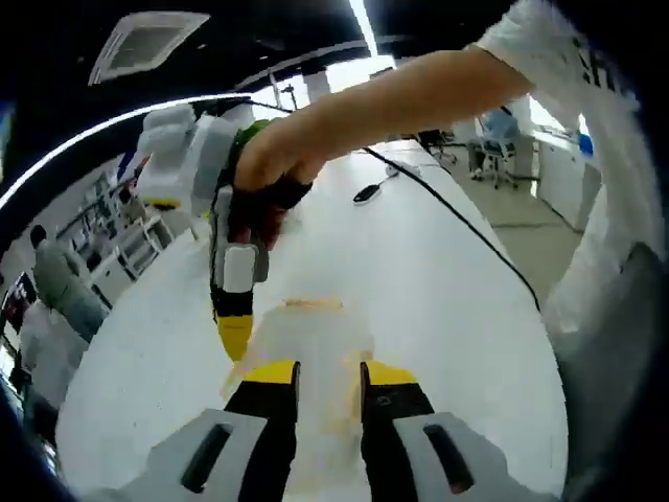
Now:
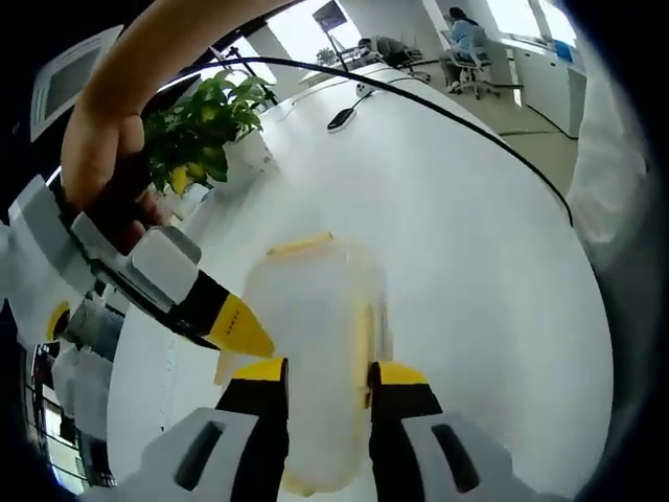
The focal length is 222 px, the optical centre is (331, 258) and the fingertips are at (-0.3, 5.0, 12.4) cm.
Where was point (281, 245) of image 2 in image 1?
[298, 299]
